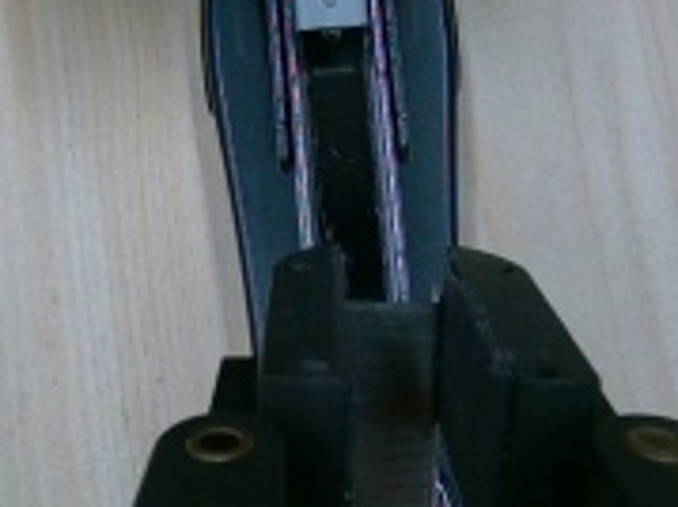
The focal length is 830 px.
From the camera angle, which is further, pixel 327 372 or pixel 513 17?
pixel 513 17

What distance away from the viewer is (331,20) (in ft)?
0.462

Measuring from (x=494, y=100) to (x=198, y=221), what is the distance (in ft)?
0.228

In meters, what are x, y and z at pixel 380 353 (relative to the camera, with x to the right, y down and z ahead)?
(0.005, 0.012, 0.097)

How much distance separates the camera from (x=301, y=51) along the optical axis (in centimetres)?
14.6

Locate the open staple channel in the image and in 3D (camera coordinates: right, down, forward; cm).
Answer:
(342,96), at (0.1, -2.8, 14.8)

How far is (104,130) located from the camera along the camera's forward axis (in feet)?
0.594

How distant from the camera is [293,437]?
7.5 cm

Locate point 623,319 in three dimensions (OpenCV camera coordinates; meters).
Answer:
(0.059, 0.014, 0.173)

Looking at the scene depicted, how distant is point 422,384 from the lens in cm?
9.7

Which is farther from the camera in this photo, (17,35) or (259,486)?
(17,35)

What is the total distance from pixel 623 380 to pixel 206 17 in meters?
0.115

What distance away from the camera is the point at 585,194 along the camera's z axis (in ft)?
0.582

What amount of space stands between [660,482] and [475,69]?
0.131m

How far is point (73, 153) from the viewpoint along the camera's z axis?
180 mm

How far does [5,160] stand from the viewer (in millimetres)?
180

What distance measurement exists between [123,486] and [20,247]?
5.6 cm

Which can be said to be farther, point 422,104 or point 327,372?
point 422,104
